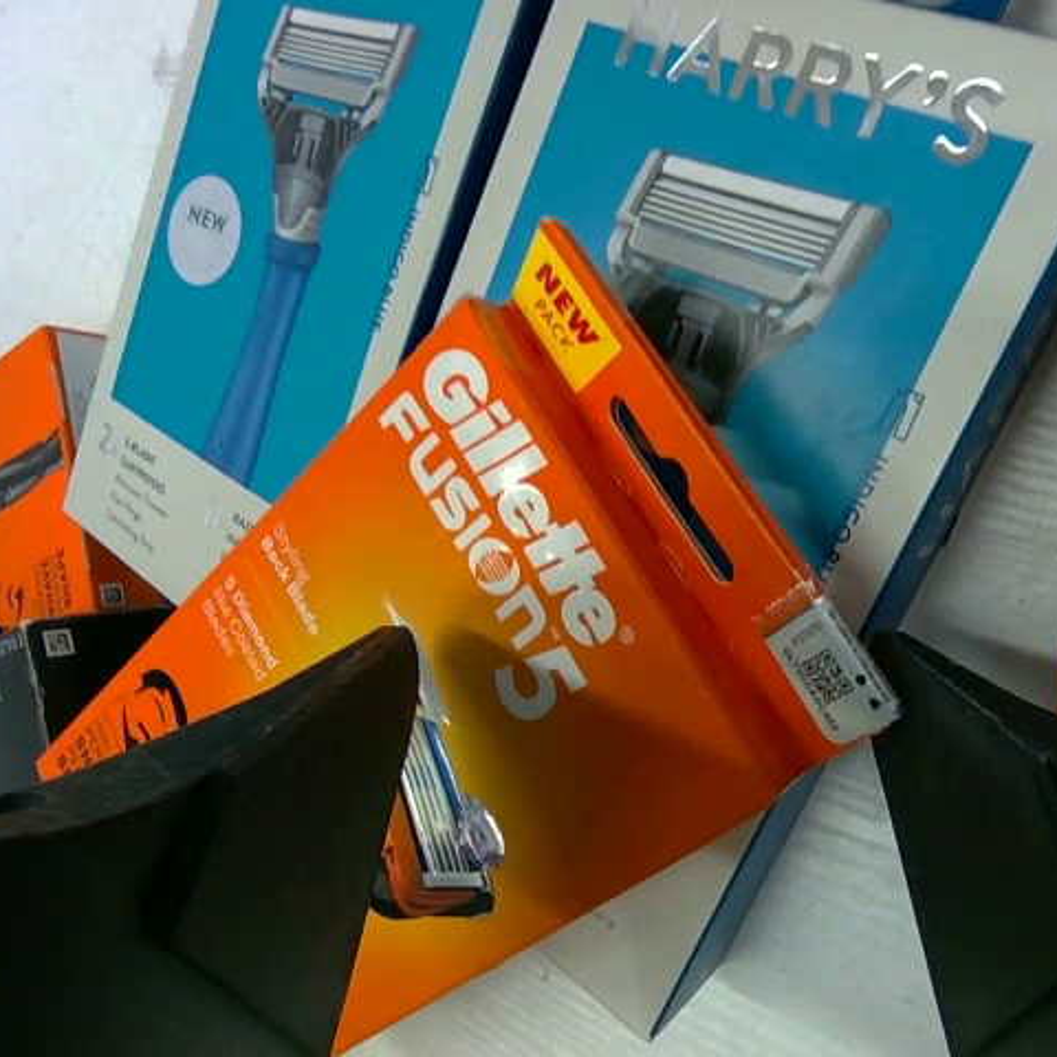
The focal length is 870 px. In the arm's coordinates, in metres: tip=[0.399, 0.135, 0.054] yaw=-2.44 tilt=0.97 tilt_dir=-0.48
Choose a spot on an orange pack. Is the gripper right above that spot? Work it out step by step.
Orange pack: at (558, 529)
Going straight down, the gripper lands at: (623, 634)
Gap right in the image ≈ -0.005 m
Gap up in the image ≈ 0.019 m
Image right, in the arm's axes = (cos(yaw), sin(yaw)) = (cos(-2.44), sin(-2.44)) = (-0.764, -0.645)
Image up, in the arm's axes = (-sin(yaw), cos(yaw)) = (0.645, -0.764)
Move = gap right · image right + gap up · image up = -0.005 · (-0.764, -0.645) + 0.019 · (0.645, -0.764) = (0.016, -0.011) m
Target = tip + move = (0.399, 0.135) + (0.016, -0.011) = (0.415, 0.124) m
Length of the move = √(0.016² + (-0.011)²) = 0.019 m
Lined up (within 0.02 m)? 0.019 < 0.02, so yes
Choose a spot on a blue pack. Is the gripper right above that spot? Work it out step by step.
Blue pack: at (822, 287)
Going straight down, the gripper lands at: (623, 634)
Gap right in the image ≈ 0.030 m
Gap up in the image ≈ 0.060 m
Image right, in the arm's axes = (cos(yaw), sin(yaw)) = (cos(-2.44), sin(-2.44)) = (-0.764, -0.645)
Image up, in the arm's axes = (-sin(yaw), cos(yaw)) = (0.645, -0.764)
Move = gap right · image right + gap up · image up = 0.030 · (-0.764, -0.645) + 0.060 · (0.645, -0.764) = (0.016, -0.065) m
Target = tip + move = (0.399, 0.135) + (0.016, -0.065) = (0.415, 0.070) m
Length of the move = √(0.016² + (-0.065)²) = 0.067 m
Lined up (within 0.02 m)? 0.067 ≥ 0.02, so no
